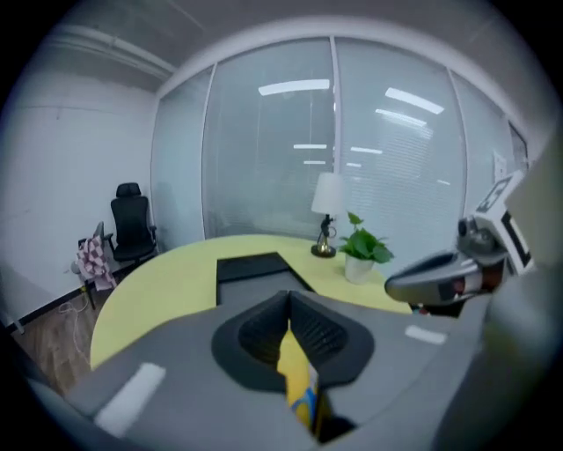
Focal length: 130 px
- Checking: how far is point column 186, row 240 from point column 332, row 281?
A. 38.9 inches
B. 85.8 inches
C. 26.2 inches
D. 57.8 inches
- D
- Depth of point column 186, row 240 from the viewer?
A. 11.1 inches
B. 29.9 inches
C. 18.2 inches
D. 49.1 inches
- D
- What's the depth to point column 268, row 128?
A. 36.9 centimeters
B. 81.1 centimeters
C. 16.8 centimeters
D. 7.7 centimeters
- B
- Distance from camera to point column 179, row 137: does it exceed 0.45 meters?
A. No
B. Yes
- B
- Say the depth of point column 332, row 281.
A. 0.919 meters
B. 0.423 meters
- B
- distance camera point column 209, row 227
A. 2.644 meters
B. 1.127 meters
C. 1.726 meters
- B
